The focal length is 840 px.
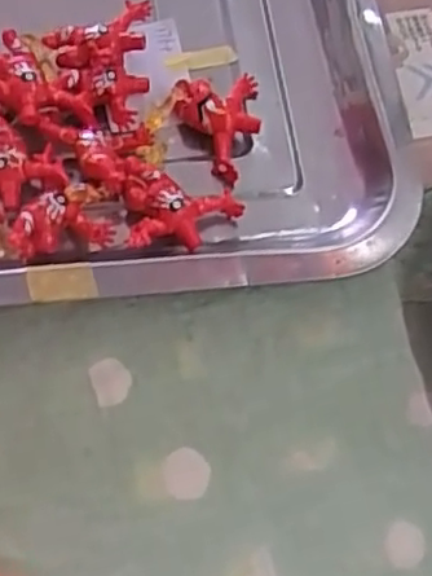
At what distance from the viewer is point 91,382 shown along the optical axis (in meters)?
0.312

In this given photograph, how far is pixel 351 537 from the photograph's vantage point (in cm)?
30.5

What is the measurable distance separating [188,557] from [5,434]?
0.249 feet

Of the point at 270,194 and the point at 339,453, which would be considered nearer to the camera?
the point at 339,453

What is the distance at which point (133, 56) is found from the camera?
357 mm

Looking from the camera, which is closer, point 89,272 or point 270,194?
point 89,272

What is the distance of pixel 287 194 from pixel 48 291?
0.109 meters

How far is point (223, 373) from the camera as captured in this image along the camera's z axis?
0.319 meters

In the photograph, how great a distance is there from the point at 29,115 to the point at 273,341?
0.130 meters

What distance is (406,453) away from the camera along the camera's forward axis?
12.50 inches

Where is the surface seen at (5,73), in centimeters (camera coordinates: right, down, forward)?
(-8.3, -8.5, 32.2)

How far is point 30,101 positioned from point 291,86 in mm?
117

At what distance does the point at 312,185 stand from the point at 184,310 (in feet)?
0.250

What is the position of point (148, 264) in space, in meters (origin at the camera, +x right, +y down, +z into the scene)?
(-0.025, -0.009, 0.309)

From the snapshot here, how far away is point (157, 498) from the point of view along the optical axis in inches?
11.87

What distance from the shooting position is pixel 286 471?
31.0 cm

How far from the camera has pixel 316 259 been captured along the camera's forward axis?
0.316m

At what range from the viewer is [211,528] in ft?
0.983

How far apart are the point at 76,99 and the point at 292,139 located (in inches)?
3.65

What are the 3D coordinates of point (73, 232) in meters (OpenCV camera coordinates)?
(-0.056, -0.022, 0.324)

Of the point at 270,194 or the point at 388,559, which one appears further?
the point at 270,194
